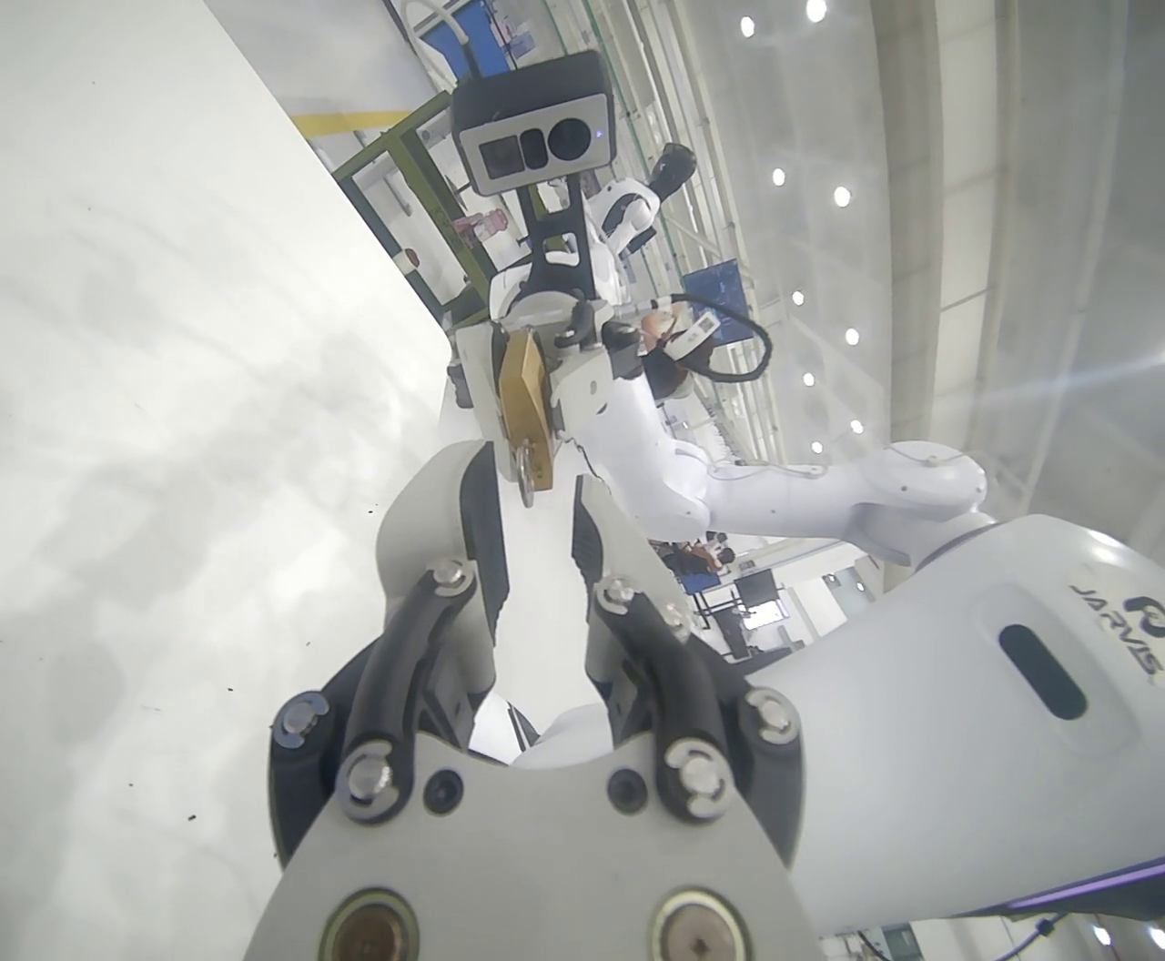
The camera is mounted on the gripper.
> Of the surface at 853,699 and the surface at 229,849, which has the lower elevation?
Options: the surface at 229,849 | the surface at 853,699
the surface at 229,849
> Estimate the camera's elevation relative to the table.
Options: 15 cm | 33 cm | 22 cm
22 cm
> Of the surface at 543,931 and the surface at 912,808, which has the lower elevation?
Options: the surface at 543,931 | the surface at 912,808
the surface at 543,931
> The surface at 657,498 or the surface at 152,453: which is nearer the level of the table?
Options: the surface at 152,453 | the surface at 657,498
the surface at 152,453
